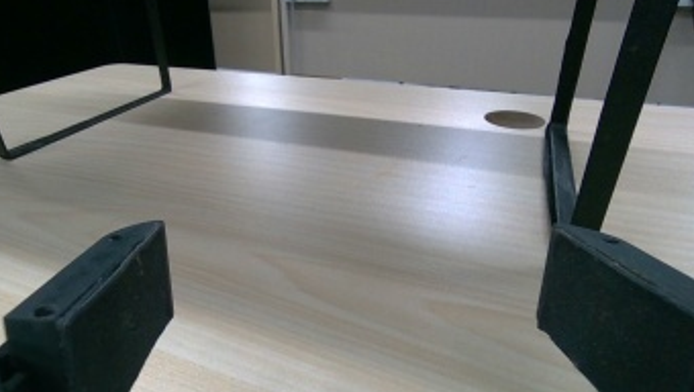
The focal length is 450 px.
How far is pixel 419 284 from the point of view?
0.836ft

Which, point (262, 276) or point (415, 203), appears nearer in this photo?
point (262, 276)

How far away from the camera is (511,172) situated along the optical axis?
38.5 cm

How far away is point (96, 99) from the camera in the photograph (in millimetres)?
552

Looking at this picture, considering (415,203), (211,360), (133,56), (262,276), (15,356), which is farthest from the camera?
(133,56)

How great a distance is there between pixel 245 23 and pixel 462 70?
811 millimetres

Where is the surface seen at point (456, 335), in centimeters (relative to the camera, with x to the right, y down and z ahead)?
(5.3, 6.9, 22.1)

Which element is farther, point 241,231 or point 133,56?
point 133,56

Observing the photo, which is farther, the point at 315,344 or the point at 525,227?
the point at 525,227

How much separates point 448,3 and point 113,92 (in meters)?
1.12

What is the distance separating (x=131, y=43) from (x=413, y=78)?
92.5 cm

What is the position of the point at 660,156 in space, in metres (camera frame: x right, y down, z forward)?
(0.276, -0.035, 0.415)

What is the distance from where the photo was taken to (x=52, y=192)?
0.34 m

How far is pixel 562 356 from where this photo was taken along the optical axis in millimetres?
212

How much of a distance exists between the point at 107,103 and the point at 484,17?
3.855 ft

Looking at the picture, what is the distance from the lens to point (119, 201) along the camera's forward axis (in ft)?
1.08

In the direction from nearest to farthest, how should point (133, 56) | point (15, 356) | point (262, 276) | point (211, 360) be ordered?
point (15, 356), point (211, 360), point (262, 276), point (133, 56)

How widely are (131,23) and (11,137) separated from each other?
43.00 inches

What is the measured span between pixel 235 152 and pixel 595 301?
370mm

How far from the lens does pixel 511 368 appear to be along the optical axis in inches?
8.06

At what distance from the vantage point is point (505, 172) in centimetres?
38.5

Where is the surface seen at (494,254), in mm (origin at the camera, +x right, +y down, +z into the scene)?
(91, 36, 283)

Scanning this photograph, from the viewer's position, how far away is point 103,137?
1.477ft
